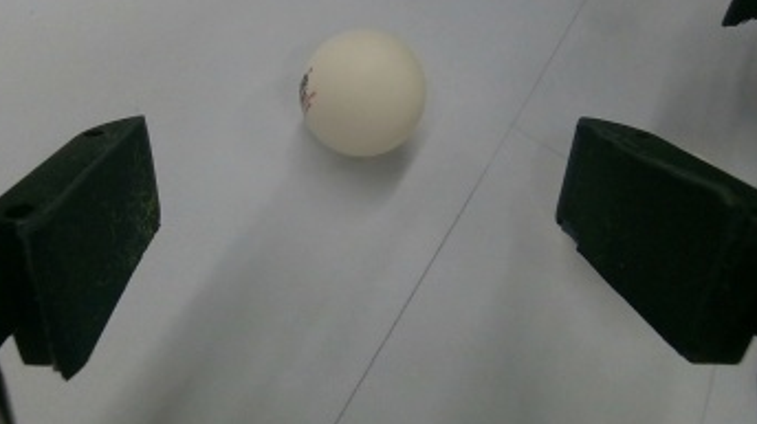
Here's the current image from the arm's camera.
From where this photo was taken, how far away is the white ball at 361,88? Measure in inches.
5.4 in

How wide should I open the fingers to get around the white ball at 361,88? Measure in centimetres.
3.7 cm

